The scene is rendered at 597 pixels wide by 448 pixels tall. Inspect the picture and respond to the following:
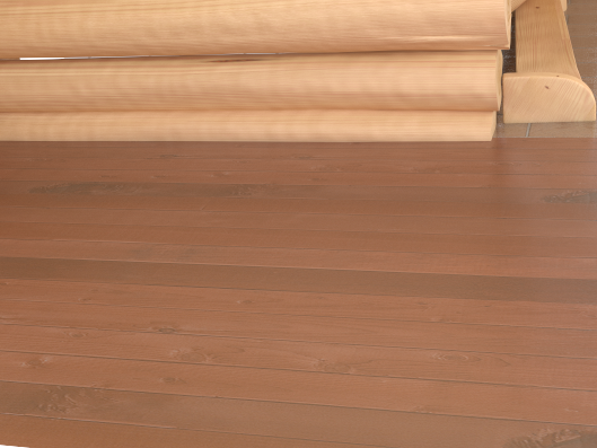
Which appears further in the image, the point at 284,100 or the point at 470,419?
the point at 284,100

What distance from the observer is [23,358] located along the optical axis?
11.9 ft

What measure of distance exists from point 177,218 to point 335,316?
1.33 meters

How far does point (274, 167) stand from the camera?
5.31 m

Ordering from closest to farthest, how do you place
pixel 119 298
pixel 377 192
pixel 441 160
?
pixel 119 298 → pixel 377 192 → pixel 441 160

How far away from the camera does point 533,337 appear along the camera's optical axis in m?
3.43

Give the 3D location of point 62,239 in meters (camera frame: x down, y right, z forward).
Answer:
(0.07, -1.09, 4.64)

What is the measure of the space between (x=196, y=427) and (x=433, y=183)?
7.19 feet

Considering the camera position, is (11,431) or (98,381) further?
(98,381)

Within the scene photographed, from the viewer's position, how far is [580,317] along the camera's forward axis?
139 inches

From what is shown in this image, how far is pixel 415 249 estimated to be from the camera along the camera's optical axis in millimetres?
4181

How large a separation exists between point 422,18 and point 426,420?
2.79 meters

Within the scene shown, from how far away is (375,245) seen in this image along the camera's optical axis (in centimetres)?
426

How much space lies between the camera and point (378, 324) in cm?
362

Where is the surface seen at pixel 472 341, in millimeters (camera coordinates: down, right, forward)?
(403, 598, 3443)

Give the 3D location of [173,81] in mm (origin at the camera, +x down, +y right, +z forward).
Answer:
(-830, -731, 5837)

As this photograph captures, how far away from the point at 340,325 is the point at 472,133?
2.14 m

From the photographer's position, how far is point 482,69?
17.5ft

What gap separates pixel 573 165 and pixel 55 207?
2598 mm

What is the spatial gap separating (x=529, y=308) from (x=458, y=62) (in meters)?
2.12

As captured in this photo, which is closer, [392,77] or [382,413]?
[382,413]

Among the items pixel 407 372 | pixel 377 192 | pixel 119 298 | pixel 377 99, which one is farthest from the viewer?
pixel 377 99

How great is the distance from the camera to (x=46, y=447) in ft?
10.1
